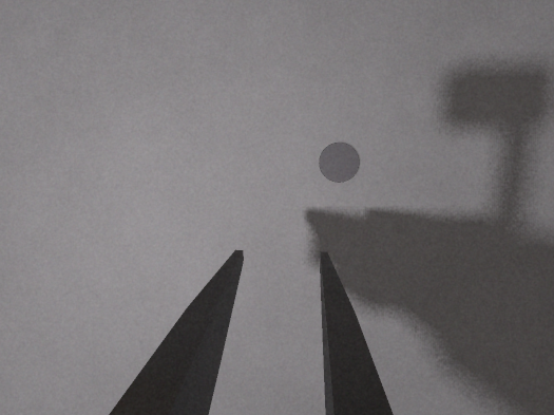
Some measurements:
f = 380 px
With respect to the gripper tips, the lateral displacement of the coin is 0.03 metres right.
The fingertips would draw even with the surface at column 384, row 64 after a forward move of 0.11 metres.
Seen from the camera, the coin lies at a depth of 0.23 metres.
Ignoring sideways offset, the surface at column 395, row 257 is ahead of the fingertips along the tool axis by 0.07 metres.
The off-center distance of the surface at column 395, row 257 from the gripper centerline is 0.07 metres right.
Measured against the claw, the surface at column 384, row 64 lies right.
